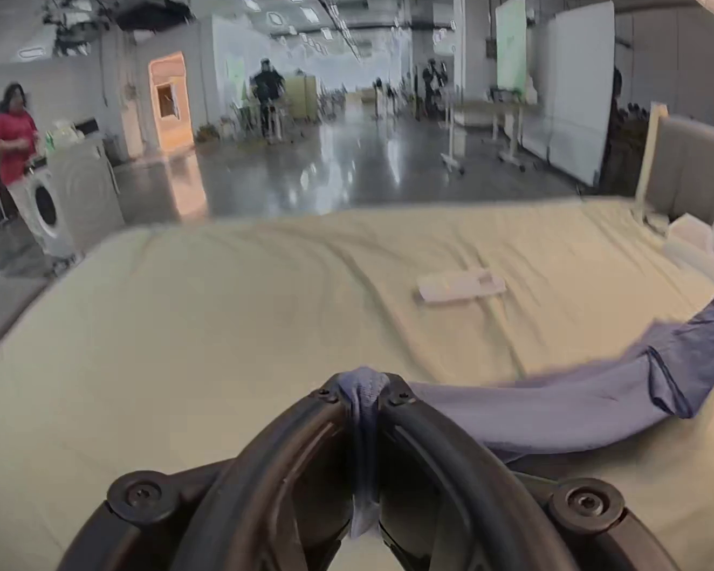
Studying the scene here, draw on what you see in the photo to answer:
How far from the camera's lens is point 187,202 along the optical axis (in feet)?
8.840

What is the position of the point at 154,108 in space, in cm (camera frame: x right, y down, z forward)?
(-469.7, -378.6, 514.7)

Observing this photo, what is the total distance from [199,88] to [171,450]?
7.276 m

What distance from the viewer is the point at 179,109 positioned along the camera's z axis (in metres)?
5.312

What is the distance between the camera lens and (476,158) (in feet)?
10.546

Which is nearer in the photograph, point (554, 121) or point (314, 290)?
point (314, 290)

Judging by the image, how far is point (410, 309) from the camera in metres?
0.467

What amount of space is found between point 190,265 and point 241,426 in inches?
17.41

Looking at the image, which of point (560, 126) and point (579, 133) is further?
point (560, 126)

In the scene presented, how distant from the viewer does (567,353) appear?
35.3 centimetres

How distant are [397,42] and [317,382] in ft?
23.345

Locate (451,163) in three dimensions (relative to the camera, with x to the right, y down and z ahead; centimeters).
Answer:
(96.8, -124.2, 285.5)

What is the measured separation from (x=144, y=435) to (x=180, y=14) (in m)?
7.790

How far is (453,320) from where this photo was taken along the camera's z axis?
438 mm

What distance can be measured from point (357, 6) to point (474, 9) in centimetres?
267.8

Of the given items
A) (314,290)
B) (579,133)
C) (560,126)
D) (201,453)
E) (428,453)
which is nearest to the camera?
(428,453)

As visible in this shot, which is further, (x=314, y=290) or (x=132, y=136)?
(x=132, y=136)

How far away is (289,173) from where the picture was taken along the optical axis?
3.164 meters

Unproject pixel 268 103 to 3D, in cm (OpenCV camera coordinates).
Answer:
(-175.4, -338.7, 497.0)

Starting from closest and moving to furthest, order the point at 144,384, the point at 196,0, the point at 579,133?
the point at 144,384 < the point at 579,133 < the point at 196,0

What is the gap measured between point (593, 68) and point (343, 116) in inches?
198.29

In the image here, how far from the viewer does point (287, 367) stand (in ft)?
1.281

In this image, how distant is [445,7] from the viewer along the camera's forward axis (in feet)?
14.546
